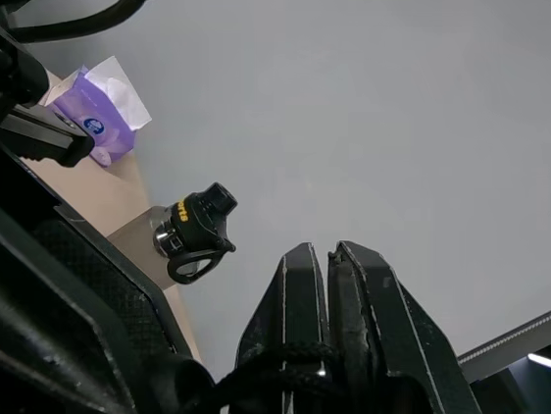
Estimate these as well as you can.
dist the grey bottle near 189,230 to the point at 123,118? Roughly is fine.
Answer:
319 mm
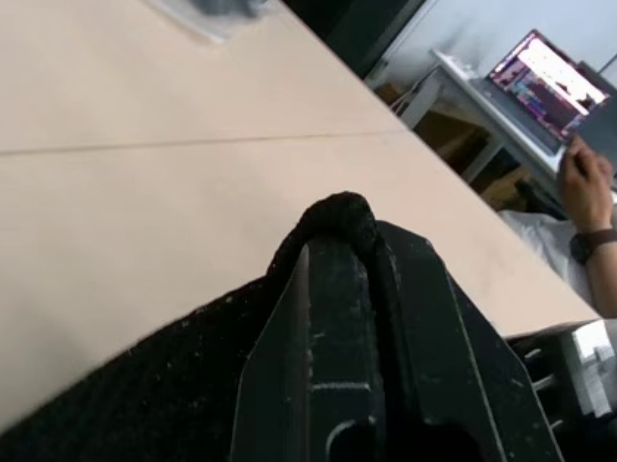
dist the point at 384,121 to the point at 463,363? Roughly is fine.
Answer:
626 mm
